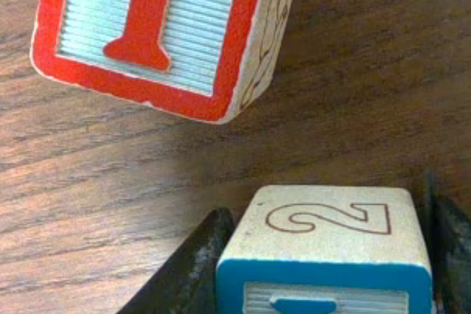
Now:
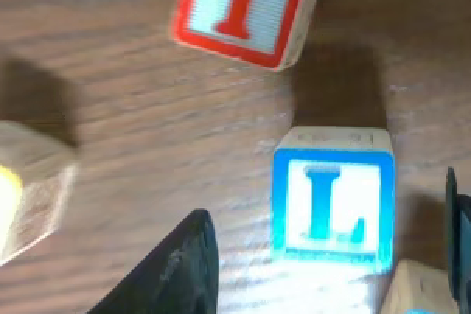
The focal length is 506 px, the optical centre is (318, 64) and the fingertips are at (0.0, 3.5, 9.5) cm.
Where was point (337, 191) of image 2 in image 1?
out of view
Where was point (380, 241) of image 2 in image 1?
out of view
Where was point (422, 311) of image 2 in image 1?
out of view
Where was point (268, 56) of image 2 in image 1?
[204, 100]
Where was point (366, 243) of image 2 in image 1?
out of view
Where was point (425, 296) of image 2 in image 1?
out of view
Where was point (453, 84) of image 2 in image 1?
out of view
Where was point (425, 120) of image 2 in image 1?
[470, 174]
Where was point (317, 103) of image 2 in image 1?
[300, 149]
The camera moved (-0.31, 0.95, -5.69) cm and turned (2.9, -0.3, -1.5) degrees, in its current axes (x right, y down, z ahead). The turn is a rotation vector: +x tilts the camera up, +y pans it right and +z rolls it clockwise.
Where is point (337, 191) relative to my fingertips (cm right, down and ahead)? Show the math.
Same point in image 1: out of view, so can't triangulate
Depth by eye ≈ 12.3 cm
Right of the camera = (x − centre x) × depth ÷ focal length = (337 − 318) × 12.3 ÷ 506 = 0.5 cm
Down from the camera = (y − centre y) × depth ÷ focal length = (191 − 64) × 12.3 ÷ 506 = 3.1 cm
Offset = (right, down, depth) − fingertips = (0.5, 3.1, 12.3) − (0.0, 3.5, 9.5) = (0.5, -0.4, 2.8) cm
Between the fingers? no
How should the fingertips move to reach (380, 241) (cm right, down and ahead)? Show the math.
Same point in image 1: out of view, so can't triangulate
Depth by eye ≈ 12.2 cm
Right of the camera = (x − centre x) × depth ÷ focal length = (380 − 318) × 12.2 ÷ 506 = 1.5 cm
Down from the camera = (y − centre y) × depth ÷ focal length = (241 − 64) × 12.2 ÷ 506 = 4.3 cm
Offset = (right, down, depth) − fingertips = (1.5, 4.3, 12.2) − (0.0, 3.5, 9.5) = (1.5, 0.8, 2.7) cm
Between the fingers? no
